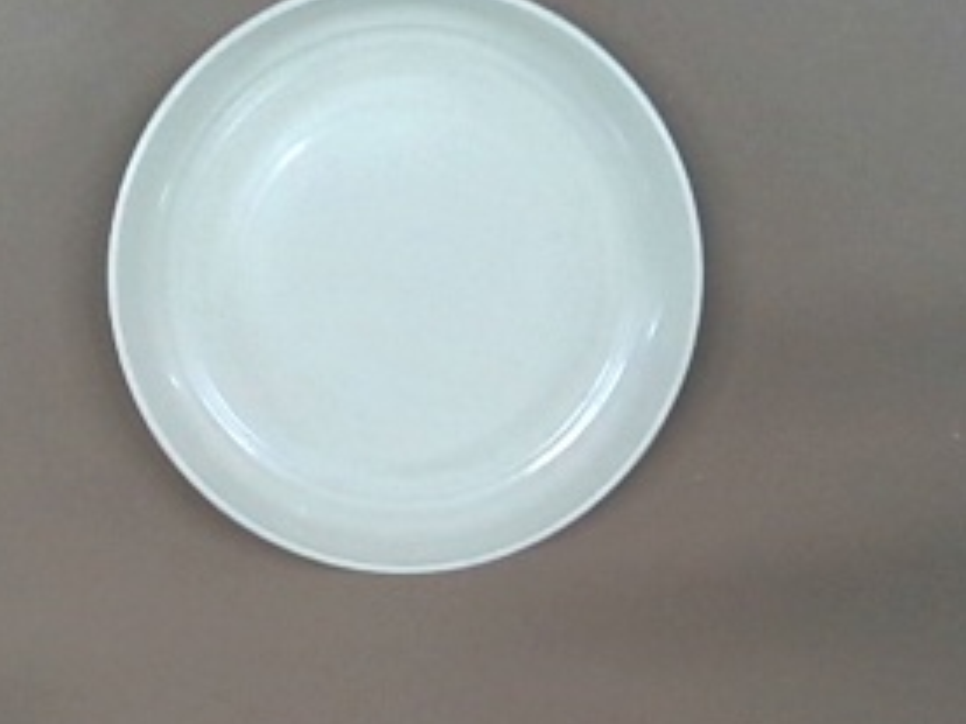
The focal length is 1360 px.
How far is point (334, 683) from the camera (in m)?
0.523
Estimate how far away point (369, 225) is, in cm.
46.4
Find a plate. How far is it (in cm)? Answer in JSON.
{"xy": [407, 260], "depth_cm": 46.8}
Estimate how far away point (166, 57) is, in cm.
45.1
